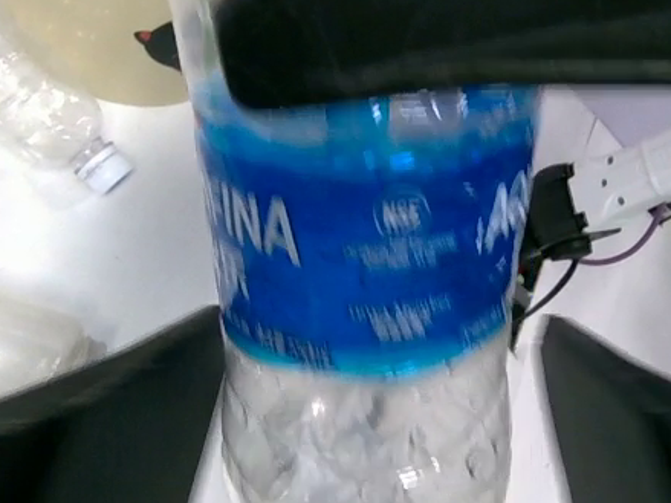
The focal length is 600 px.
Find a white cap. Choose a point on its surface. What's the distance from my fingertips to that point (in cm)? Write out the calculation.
Where the fingertips would meet: pixel (383, 322), depth ~ 14.9 cm
White cap: pixel (107, 165), depth ~ 39.4 cm
Ahead = object depth - fingertip depth = 39.4 - 14.9 = 24.5 cm
Right of the fingertips ~ -19.2 cm
Down from the fingertips ~ -7.5 cm
Straight-line distance = sqrt(ahead**2 + right**2 + down**2) = sqrt(24.5**2 + (-19.2)**2 + (-7.5)**2) = 32.0 cm
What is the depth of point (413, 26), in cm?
6.6
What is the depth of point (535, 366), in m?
0.666
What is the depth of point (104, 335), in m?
0.407
